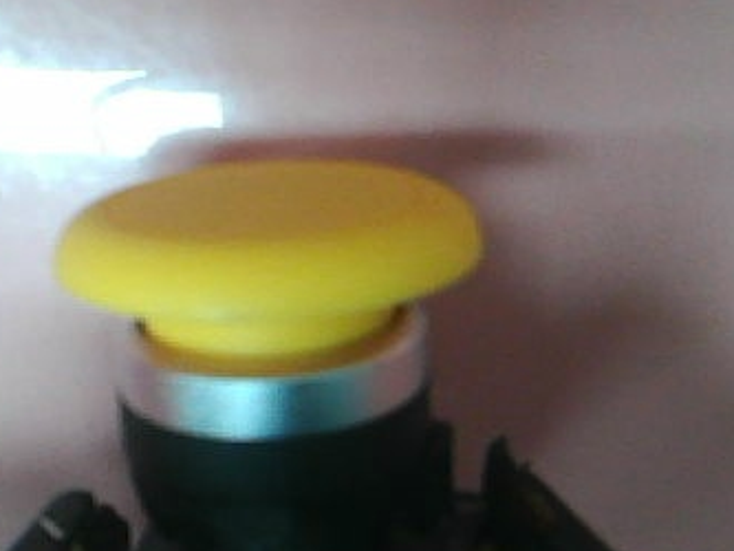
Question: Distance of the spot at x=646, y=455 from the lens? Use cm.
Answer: ~14.3 centimetres

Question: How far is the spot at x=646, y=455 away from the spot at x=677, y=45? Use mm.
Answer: ~51 millimetres

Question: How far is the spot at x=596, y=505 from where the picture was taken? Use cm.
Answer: ~14.4 centimetres

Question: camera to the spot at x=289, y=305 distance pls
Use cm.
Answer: ~8.9 centimetres

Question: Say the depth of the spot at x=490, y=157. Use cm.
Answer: ~13.1 centimetres

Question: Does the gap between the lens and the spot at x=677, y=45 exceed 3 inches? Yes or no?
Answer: yes

